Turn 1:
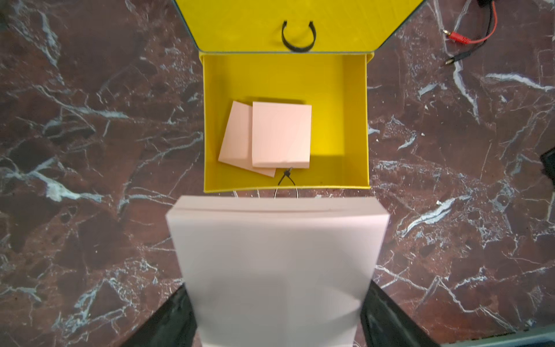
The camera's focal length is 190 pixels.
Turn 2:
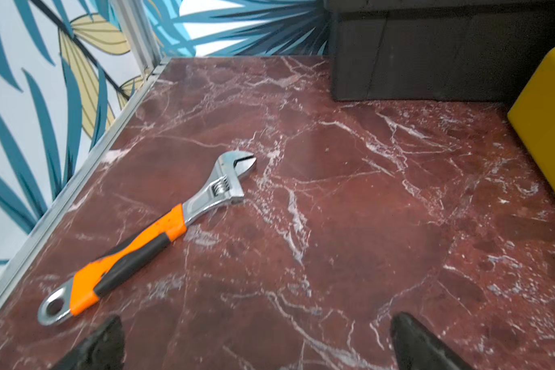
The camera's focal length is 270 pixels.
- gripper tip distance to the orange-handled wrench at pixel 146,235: 15.8 centimetres
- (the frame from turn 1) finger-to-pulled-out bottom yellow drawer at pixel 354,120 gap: 21.6 centimetres
